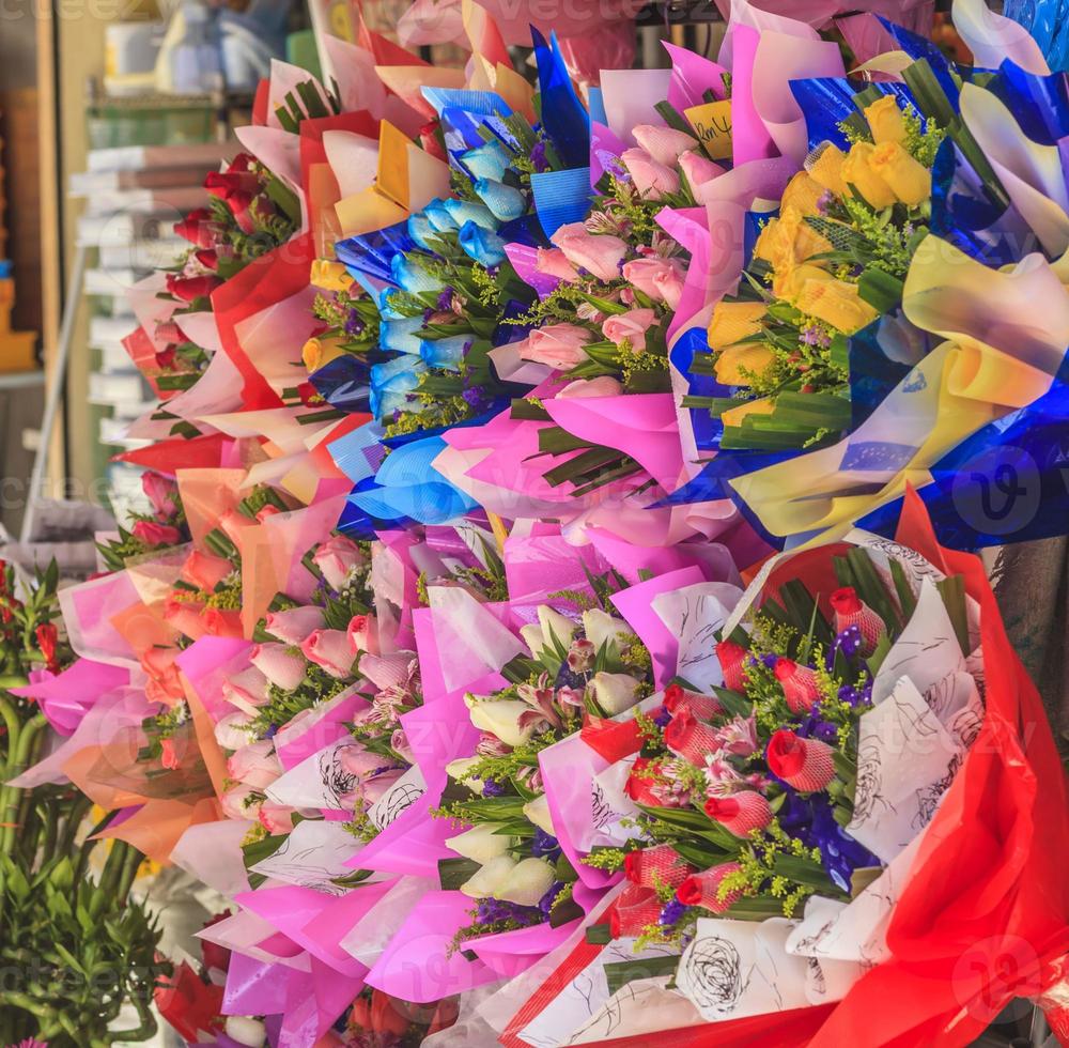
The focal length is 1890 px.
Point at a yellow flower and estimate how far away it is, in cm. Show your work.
Position in the image: (836, 305)
Endpoints: (802, 291), (873, 320)
Size in the image = √((873 - 802)² + (320 - 291)²) = 77 px
Physical size ≈ 5.1 cm
Depth = focal length × physical size / size in the image = 1890 × 5.1 / 77 = 125.2 cm
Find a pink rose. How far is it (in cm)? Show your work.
Position in the image: (556, 345)
Endpoints: (520, 350), (590, 340)
Size in the image = √((590 - 520)² + (350 - 340)²) = 71 px
Physical size ≈ 5.4 cm
Depth = focal length × physical size / size in the image = 1890 × 5.4 / 71 = 143.7 cm
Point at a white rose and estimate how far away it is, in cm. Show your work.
Position in the image: (501, 718)
Endpoints: (464, 700), (533, 733)
Size in the image = √((533 - 464)² + (733 - 700)²) = 76 px
Physical size ≈ 5.7 cm
Depth = focal length × physical size / size in the image = 1890 × 5.7 / 76 = 141.8 cm
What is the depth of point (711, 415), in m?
1.325
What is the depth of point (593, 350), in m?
1.417
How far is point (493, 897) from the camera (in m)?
1.420
